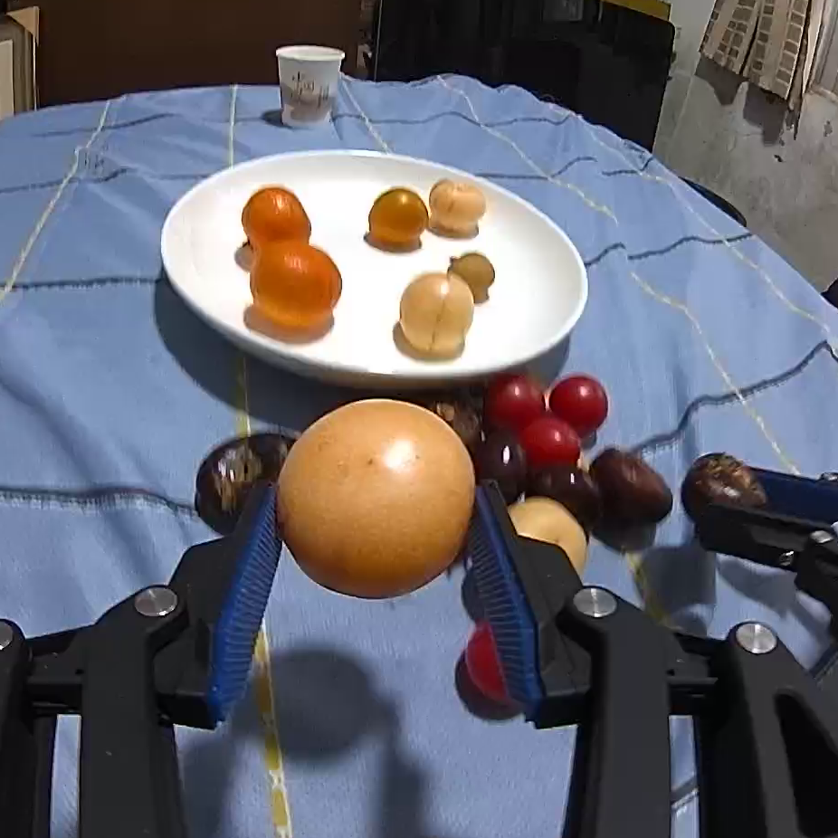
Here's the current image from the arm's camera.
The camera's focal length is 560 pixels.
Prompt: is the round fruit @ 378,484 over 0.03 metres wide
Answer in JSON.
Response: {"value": true}

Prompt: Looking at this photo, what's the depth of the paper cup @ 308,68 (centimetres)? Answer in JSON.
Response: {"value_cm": 50.8}

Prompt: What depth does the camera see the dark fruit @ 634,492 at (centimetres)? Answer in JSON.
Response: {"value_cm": 20.6}

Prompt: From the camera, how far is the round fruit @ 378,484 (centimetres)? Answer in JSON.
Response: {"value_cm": 10.4}

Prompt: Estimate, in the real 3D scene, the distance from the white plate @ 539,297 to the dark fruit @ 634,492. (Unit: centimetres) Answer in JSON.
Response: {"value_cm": 15.5}

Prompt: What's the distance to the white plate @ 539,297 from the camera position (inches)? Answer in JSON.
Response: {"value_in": 13.0}

